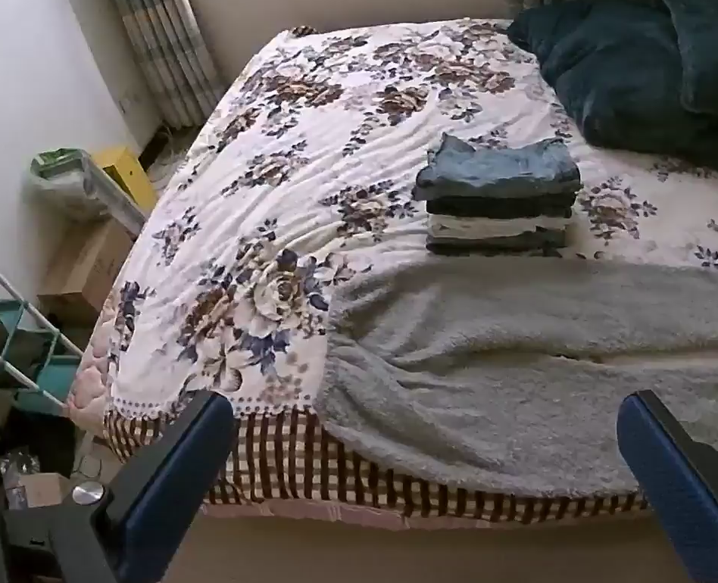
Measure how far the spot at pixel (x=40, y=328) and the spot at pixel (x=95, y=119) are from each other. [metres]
approx. 1.15 meters
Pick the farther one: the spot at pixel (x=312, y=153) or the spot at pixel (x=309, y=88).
the spot at pixel (x=309, y=88)
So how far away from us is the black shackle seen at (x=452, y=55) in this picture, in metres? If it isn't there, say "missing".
missing
